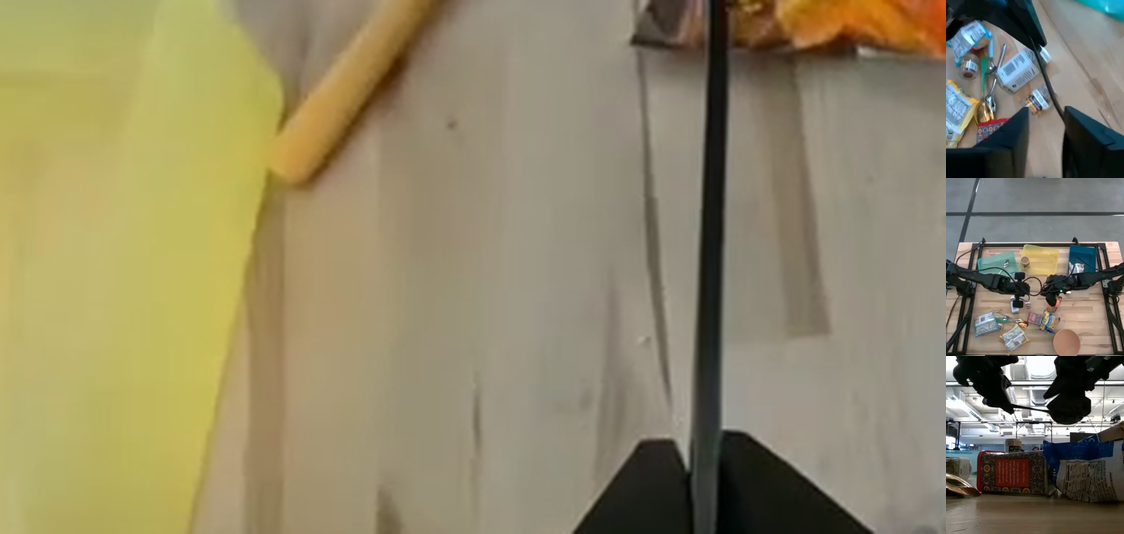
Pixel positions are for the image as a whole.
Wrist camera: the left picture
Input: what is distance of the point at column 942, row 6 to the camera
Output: 23.5 cm
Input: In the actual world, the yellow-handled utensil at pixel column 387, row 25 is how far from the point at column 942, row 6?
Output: 16.8 cm
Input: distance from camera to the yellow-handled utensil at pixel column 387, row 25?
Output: 31.2 cm
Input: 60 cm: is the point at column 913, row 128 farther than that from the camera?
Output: no
